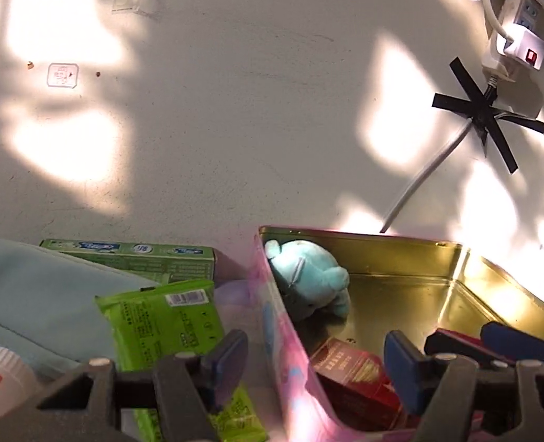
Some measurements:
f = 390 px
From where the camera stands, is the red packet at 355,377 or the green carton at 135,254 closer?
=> The red packet
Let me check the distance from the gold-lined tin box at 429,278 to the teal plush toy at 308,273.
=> 25.9 cm
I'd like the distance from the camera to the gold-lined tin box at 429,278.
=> 51.5 cm
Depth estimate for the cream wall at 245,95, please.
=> 38.6 cm
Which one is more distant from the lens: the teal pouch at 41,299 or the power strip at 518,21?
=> The power strip
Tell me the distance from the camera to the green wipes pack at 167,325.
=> 24.8 cm
